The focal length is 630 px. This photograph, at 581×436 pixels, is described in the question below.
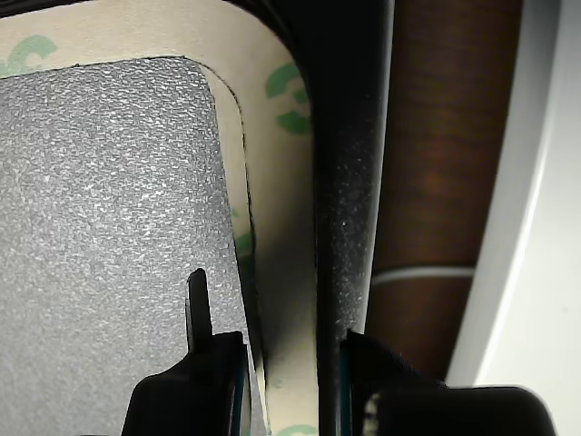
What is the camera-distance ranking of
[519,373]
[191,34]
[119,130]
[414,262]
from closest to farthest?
1. [191,34]
2. [119,130]
3. [519,373]
4. [414,262]

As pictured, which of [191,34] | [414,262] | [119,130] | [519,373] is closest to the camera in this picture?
[191,34]

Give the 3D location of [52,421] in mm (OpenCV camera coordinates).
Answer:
(-77, 59, 171)

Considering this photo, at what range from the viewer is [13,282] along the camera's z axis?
142 millimetres

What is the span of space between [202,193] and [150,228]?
15 millimetres

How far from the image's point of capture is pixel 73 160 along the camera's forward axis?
0.125 meters

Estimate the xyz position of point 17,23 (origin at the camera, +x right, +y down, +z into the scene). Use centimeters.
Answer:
(-4.4, -3.2, 8.1)

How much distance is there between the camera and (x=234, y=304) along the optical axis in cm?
14.7

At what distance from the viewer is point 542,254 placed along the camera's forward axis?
0.188 meters

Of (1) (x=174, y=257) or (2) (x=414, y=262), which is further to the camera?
(2) (x=414, y=262)

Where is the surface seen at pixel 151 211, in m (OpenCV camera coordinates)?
(-0.032, -0.005, 0.132)

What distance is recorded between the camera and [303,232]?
107 mm

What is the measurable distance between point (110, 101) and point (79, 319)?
0.196ft

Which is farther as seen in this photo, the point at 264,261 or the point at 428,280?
the point at 428,280

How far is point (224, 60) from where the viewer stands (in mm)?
89

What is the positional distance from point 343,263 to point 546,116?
79 millimetres

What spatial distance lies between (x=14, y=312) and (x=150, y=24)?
0.097 meters

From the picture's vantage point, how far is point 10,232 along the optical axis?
134 millimetres

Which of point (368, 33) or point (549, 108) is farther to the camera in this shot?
point (549, 108)

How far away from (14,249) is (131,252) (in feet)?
0.102

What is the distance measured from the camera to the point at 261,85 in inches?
3.62

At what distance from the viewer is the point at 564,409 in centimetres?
23.2
